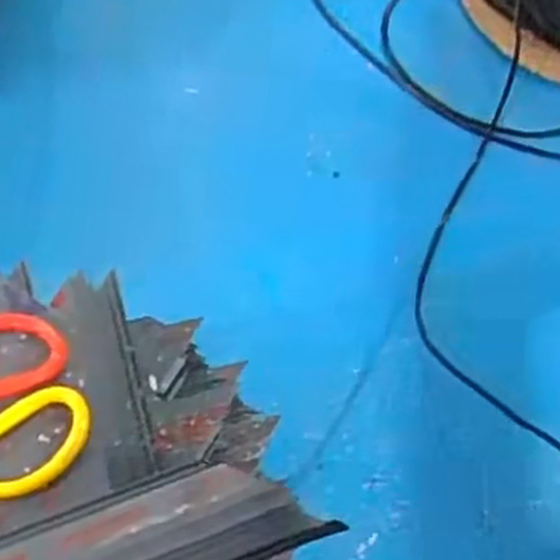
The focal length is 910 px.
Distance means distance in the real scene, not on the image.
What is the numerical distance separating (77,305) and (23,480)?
0.132m

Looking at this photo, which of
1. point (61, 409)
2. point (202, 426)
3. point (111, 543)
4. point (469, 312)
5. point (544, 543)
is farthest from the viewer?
point (469, 312)

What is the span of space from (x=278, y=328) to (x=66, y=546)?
2.709ft

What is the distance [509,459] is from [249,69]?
72.1 cm

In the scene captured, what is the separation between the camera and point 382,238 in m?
1.355

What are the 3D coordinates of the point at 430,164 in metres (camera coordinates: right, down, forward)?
(0.233, -0.178, 1.389)

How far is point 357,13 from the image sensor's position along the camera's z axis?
1465mm

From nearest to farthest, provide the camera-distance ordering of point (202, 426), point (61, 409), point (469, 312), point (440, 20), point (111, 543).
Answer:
point (111, 543)
point (61, 409)
point (202, 426)
point (469, 312)
point (440, 20)

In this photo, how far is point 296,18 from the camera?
146.3 centimetres

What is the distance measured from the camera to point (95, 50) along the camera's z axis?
5.182 ft

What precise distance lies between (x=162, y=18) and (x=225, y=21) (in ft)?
0.406

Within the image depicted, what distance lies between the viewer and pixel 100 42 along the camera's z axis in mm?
1572

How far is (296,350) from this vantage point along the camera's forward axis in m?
1.284

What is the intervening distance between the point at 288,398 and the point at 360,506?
0.566 feet

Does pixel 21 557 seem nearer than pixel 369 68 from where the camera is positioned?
Yes

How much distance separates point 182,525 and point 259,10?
1.146m

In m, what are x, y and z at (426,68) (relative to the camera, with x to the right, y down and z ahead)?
(0.232, -0.336, 1.431)

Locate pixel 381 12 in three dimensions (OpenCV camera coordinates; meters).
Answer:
(0.164, -0.434, 1.461)

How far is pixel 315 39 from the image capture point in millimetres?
1450

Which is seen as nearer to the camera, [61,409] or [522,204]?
[61,409]

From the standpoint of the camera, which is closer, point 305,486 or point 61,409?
point 61,409

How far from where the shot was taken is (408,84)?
1.426m

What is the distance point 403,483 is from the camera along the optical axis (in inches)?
47.56
